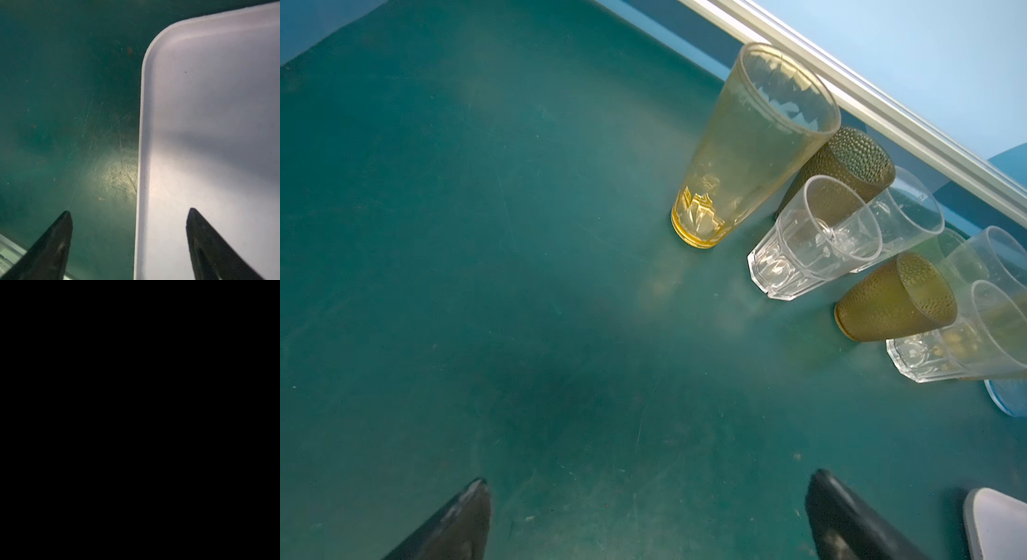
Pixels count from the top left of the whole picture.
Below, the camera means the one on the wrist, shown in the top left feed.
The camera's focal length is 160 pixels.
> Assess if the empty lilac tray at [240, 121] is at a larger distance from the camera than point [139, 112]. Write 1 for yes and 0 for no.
0
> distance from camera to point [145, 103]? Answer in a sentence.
Point [145, 103] lies at roughly 15.6 centimetres from the camera.
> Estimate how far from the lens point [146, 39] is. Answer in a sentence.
Point [146, 39] sits 14.7 centimetres from the camera.
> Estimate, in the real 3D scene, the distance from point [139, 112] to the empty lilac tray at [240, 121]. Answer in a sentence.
The distance of point [139, 112] from the empty lilac tray at [240, 121] is about 8.6 centimetres.
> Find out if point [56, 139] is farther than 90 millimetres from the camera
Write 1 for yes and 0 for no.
1
